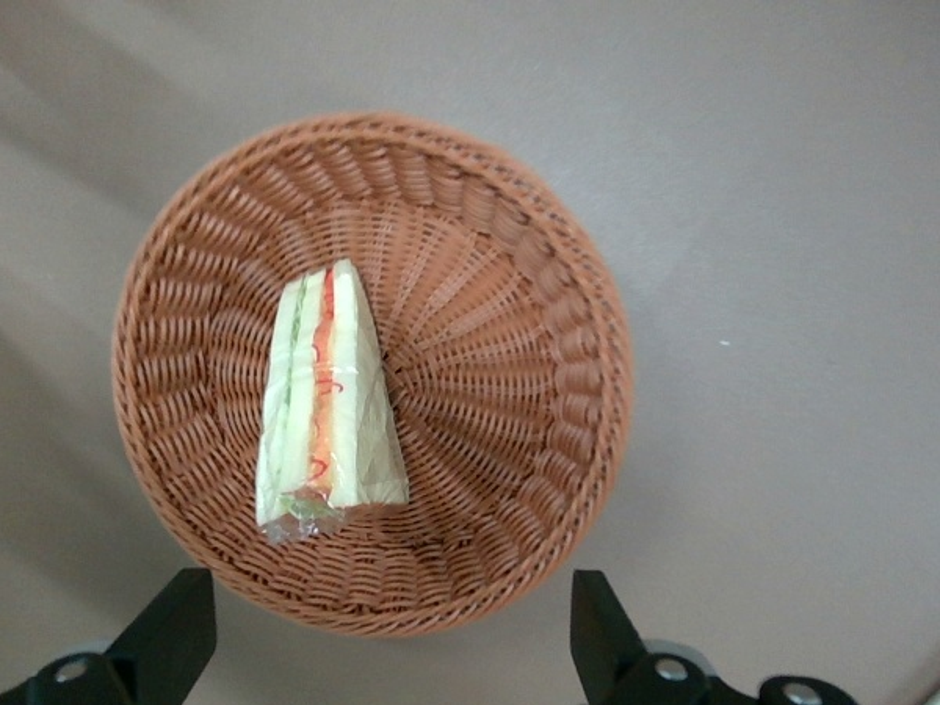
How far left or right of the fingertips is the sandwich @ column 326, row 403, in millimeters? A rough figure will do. 43 to the left
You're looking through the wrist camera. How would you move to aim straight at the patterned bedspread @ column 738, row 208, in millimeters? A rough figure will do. not visible
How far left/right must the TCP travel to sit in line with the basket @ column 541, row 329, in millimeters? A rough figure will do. 71 to the right
